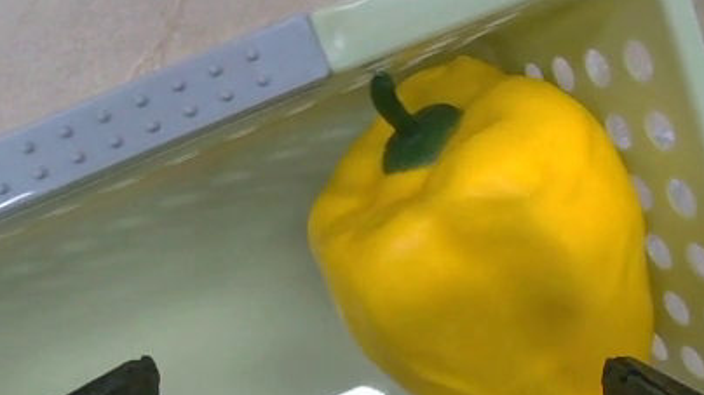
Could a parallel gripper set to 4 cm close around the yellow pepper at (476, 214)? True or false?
false
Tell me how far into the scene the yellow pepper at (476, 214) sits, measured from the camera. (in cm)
14.6
